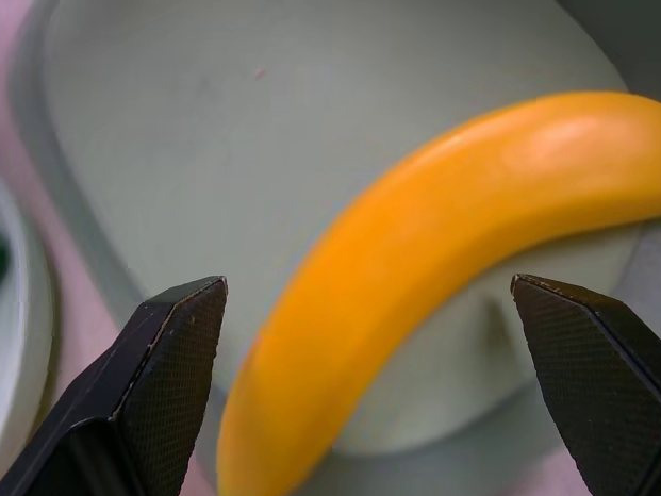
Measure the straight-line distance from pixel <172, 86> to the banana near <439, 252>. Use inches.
5.6
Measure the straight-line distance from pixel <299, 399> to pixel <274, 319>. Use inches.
0.9
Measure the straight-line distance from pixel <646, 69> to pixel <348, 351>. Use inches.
4.4
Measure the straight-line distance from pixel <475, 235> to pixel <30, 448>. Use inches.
3.5
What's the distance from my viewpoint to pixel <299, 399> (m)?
0.098
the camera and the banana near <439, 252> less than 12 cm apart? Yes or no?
yes
